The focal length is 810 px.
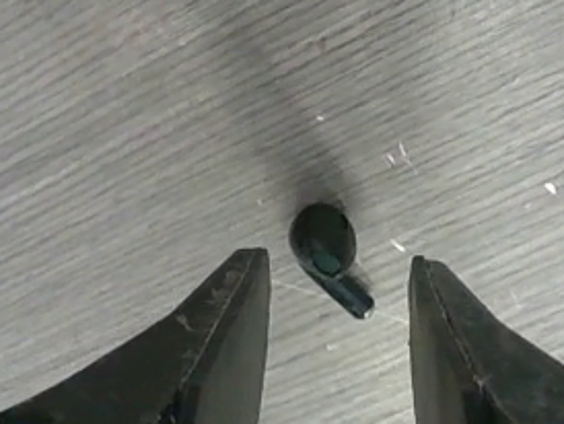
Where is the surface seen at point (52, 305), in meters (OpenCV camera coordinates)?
(-0.052, 0.021, 0.189)

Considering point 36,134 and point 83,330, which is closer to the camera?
point 36,134

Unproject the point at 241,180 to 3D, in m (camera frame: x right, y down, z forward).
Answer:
(-0.008, -0.007, 0.168)

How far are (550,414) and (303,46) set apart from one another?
0.306 ft

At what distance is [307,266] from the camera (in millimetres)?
167

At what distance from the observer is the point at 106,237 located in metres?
0.178

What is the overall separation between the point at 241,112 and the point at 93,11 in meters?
0.033

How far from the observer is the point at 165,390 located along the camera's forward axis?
85 mm

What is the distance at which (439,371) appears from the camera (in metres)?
0.104

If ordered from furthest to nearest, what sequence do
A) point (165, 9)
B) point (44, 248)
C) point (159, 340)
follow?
point (44, 248), point (165, 9), point (159, 340)

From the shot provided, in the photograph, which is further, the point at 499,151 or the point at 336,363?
the point at 336,363

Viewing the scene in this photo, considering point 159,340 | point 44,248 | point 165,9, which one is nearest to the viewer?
point 159,340

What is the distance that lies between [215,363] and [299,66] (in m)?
0.075

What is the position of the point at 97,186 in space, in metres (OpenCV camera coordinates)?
(-0.038, -0.006, 0.171)

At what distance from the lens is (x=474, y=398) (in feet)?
0.267

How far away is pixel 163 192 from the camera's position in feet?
0.559

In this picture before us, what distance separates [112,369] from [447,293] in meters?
0.050

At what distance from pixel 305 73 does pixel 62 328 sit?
8.7cm

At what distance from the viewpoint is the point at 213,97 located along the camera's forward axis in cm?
15.8

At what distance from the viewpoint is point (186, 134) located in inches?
6.39

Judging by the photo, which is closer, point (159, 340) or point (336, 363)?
point (159, 340)

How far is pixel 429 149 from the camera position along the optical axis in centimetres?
16.1
